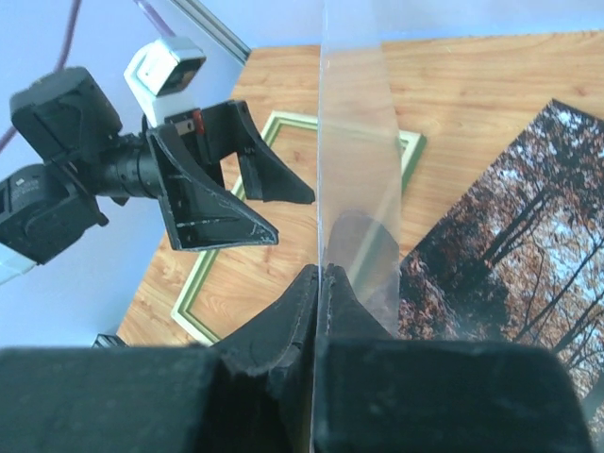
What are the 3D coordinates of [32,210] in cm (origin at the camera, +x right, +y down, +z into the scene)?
(-22.8, -1.3, 36.1)

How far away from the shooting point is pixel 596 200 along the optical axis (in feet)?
1.26

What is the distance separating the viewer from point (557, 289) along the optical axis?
15.08 inches

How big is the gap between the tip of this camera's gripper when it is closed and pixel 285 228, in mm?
543

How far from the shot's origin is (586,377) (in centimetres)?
34.1

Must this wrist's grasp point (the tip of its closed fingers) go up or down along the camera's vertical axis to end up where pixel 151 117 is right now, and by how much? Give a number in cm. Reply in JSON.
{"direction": "up", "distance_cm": 10.4}

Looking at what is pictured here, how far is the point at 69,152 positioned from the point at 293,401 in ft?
1.21

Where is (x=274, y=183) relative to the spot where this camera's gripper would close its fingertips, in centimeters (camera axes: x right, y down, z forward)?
(-3.3, -6.0, 25.9)

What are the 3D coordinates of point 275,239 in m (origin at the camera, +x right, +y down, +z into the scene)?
(-0.020, 0.010, 0.323)

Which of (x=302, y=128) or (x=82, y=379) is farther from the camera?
(x=302, y=128)

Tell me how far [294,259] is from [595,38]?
0.51 metres

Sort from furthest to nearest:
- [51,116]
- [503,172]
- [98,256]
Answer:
[98,256]
[503,172]
[51,116]

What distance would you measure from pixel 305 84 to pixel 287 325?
76.4 centimetres

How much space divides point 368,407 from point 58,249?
42.4cm

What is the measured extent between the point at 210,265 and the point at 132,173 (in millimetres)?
426

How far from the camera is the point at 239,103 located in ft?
1.29

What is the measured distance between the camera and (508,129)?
505 mm

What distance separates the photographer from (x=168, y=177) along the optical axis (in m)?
0.32

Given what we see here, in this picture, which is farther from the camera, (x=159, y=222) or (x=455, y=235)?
(x=159, y=222)

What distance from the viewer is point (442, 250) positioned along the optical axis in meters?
0.49

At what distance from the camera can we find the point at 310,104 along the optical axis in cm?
76.1

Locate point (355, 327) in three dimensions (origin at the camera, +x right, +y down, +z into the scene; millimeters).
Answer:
(12, 22, 86)

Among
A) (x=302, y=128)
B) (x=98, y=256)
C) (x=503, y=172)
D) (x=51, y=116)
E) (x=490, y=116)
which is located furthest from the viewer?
(x=98, y=256)

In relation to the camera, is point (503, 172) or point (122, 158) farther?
point (503, 172)

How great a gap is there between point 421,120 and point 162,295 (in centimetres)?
59.8

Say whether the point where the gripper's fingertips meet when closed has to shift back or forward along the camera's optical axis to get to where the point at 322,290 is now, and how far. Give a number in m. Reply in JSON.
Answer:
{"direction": "back", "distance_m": 0.037}

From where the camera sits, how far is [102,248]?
2.914 feet
